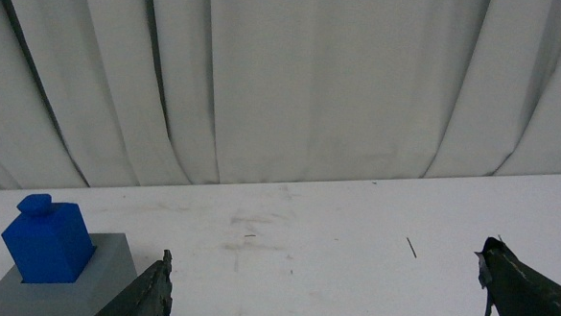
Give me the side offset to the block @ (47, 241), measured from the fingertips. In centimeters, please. left: 20.1
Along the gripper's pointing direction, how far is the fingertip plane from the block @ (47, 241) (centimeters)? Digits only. 16.8
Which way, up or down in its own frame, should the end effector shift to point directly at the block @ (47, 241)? down
